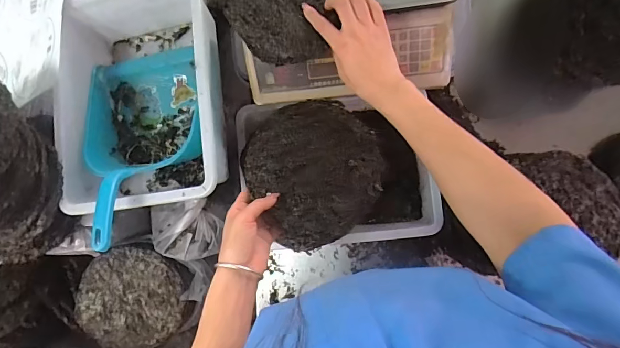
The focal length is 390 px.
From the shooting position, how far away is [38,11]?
0.702 meters

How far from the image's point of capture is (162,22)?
70.1 centimetres

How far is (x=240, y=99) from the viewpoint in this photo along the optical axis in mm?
753

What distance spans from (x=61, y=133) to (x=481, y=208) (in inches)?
24.92

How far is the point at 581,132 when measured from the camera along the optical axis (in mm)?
791

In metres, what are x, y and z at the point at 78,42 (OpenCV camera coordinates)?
(-0.399, -0.227, 0.666)

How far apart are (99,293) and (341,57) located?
0.626 metres

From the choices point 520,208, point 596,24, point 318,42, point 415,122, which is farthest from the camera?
point 596,24

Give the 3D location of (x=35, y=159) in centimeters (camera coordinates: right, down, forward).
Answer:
(-42.6, -2.2, 59.8)

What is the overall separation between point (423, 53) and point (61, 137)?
594 millimetres

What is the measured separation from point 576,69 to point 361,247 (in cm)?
51.0

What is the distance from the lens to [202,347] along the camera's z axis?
1.402 ft

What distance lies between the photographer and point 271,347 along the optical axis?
31.3cm

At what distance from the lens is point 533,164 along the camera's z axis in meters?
0.586

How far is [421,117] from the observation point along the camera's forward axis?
0.462 metres

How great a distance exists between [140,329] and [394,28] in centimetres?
70.9

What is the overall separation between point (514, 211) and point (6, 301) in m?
0.811

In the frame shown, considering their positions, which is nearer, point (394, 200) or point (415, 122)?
point (415, 122)

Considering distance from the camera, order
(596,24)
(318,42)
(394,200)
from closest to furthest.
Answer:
(318,42) < (596,24) < (394,200)

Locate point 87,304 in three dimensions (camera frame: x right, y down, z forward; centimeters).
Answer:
(-42.2, 24.8, 73.1)

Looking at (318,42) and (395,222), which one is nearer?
(318,42)

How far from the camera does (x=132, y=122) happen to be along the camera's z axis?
0.711 meters
